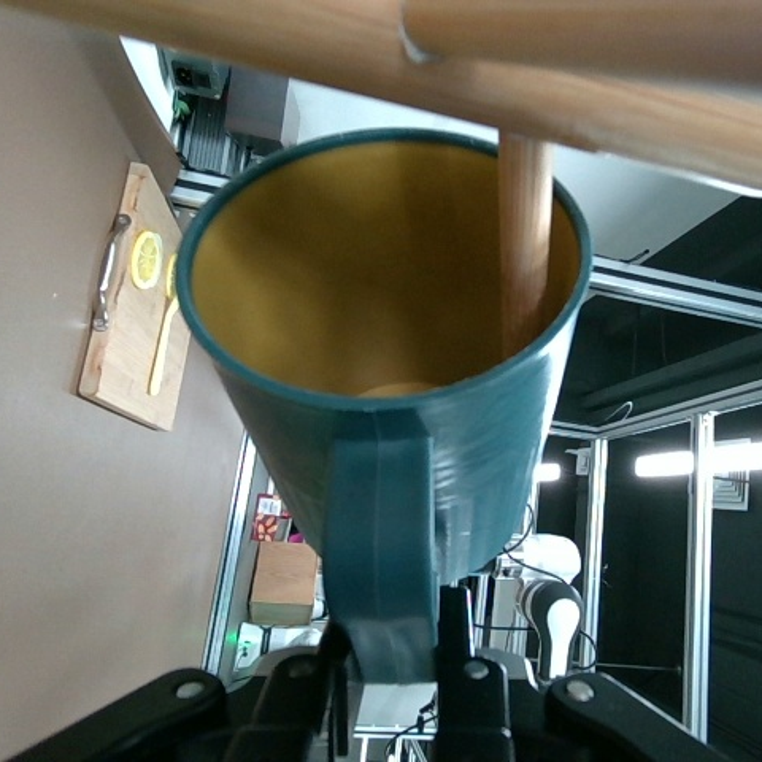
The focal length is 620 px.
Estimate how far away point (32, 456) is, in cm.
48.7
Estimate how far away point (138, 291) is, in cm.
64.2
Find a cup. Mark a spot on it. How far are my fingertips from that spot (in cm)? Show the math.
Where the fingertips would meet: pixel (402, 620), depth ≈ 16.4 cm
Cup: pixel (338, 277), depth ≈ 16.2 cm
Forward = object depth - fingertip depth = 16.2 - 16.4 = -0.2 cm
Right of the fingertips ≈ -1.7 cm
Down from the fingertips ≈ -9.1 cm
Straight-line distance = √(forward² + right² + down²) = √((-0.2)² + (-1.7)² + (-9.1)²) = 9.3 cm
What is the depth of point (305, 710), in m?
0.10
